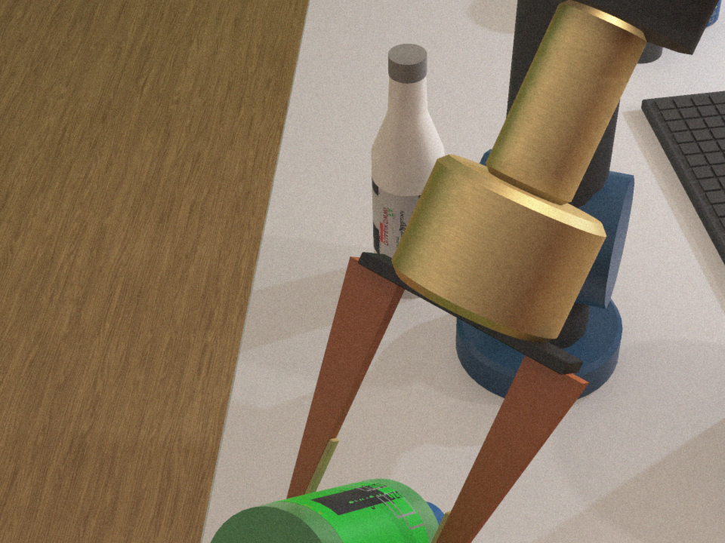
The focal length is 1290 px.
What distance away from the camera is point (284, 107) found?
298.9cm

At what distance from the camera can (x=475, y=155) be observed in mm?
1277

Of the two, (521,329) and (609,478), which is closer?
(521,329)

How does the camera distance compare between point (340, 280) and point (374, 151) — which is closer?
point (374, 151)

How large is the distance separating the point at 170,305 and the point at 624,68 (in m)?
2.029

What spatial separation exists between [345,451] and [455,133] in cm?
42.8

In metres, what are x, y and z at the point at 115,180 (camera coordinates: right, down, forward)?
(-0.534, -0.197, 2.800)

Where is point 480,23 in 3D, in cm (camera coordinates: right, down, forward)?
(13.3, -28.0, 145.9)

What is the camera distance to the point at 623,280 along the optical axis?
3.730 feet

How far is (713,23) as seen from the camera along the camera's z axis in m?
1.438

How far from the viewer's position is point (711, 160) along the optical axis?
1.234 m

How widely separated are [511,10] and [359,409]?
24.86 inches

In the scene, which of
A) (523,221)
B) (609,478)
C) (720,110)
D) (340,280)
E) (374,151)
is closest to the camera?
(523,221)

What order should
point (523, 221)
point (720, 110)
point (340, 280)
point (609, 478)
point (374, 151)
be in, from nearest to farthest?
point (523, 221)
point (609, 478)
point (374, 151)
point (340, 280)
point (720, 110)

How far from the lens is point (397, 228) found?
1.073m

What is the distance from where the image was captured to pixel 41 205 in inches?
107.97

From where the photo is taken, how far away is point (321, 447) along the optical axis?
597 mm

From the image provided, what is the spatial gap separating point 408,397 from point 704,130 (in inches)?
17.58

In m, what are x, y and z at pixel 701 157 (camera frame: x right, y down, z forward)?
(0.324, -0.109, 1.237)

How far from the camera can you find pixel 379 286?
1.920 ft

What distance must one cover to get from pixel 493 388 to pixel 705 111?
436 millimetres

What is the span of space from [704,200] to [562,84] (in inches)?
27.59

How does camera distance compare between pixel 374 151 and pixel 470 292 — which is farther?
pixel 374 151
